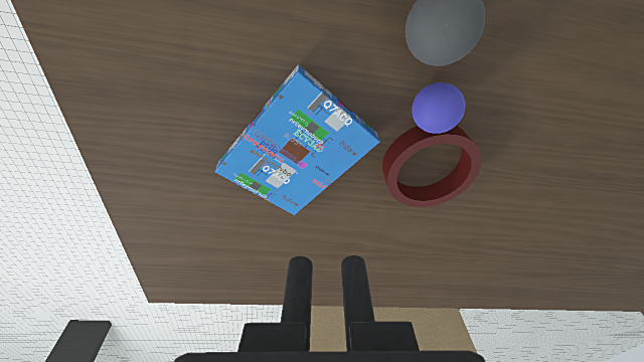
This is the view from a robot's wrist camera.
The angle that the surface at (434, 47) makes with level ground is 35°.
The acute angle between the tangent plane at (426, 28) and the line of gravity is 41°.
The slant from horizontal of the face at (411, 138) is 90°.
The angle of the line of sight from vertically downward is 41°.
